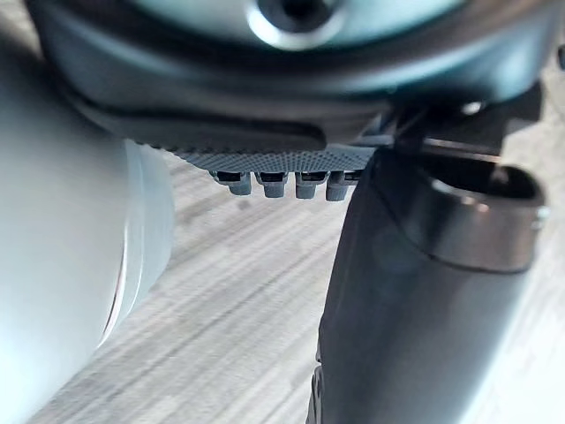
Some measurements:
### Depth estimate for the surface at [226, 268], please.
I'd estimate 64.6 centimeters.

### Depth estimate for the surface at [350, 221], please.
I'd estimate 6.6 centimeters.

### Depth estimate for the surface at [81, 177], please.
I'd estimate 8.5 centimeters.

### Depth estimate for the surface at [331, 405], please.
I'd estimate 7.4 centimeters.

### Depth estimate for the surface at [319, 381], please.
I'd estimate 8.1 centimeters.

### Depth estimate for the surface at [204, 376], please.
I'd estimate 60.5 centimeters.

